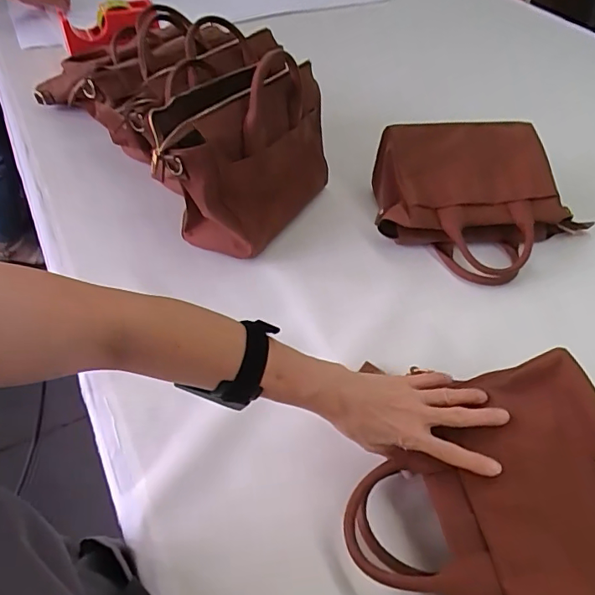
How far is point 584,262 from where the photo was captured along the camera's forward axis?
0.755 metres

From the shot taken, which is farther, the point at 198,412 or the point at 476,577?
the point at 198,412

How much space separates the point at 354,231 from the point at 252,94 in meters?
0.244

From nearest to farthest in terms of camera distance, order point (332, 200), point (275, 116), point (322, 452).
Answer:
point (322, 452)
point (275, 116)
point (332, 200)

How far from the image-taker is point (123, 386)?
0.566 metres

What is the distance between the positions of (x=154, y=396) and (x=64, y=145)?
2.102ft

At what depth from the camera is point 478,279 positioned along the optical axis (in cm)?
72.1

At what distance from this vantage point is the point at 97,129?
3.014ft

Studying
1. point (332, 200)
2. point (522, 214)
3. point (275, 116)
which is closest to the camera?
point (275, 116)

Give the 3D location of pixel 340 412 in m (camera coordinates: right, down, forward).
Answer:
(0.038, 0.101, 0.446)

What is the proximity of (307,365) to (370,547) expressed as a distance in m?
0.173

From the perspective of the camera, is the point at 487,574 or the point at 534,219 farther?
the point at 534,219

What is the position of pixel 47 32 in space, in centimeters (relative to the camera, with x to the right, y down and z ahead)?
(-58.6, -62.2, 118.7)

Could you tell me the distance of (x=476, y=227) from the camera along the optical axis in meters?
0.747

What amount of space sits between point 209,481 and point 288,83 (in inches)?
20.68

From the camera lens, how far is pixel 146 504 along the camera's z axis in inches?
19.28

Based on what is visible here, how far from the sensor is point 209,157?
0.644 meters

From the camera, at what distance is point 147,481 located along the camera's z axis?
19.84 inches

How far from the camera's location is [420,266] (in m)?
0.739

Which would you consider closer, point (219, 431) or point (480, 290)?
point (219, 431)

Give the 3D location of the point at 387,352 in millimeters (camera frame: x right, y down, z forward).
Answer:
(131, 80, 736)

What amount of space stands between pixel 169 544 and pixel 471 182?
0.668m

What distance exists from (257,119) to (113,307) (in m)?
0.416
